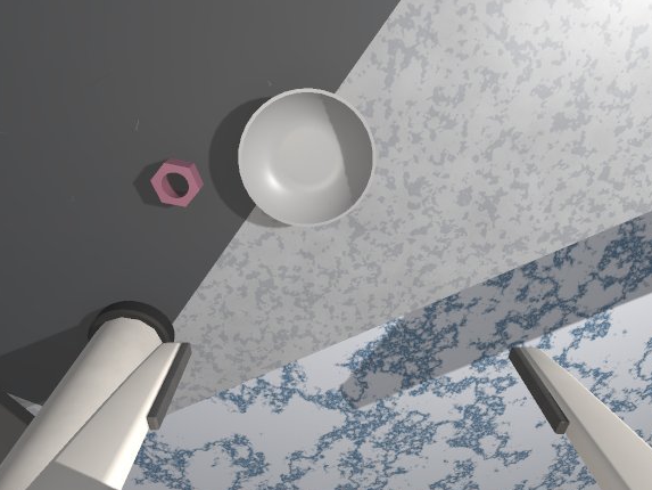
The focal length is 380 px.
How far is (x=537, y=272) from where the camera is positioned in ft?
4.339

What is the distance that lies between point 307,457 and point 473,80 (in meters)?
1.693

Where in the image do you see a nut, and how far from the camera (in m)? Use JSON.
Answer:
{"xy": [166, 187], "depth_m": 0.363}

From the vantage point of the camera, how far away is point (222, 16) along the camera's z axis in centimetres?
31.7

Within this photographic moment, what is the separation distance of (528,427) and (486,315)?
0.705m

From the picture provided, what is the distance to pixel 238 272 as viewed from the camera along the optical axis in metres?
0.421

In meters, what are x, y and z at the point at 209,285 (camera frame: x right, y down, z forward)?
(-0.132, 0.046, 0.425)

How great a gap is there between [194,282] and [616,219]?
484 mm

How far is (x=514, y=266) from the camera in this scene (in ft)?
1.475

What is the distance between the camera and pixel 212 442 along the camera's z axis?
154.7 cm

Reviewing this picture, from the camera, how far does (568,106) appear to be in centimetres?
37.5

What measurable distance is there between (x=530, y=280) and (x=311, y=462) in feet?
3.903

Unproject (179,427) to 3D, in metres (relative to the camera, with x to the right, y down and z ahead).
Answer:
(-0.591, 0.734, 1.494)

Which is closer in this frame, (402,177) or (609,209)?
(402,177)

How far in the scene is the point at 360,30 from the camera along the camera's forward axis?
0.330 m

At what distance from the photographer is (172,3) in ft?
1.016

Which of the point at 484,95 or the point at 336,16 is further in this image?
the point at 484,95

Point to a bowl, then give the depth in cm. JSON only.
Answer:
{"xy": [306, 157], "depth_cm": 36.9}
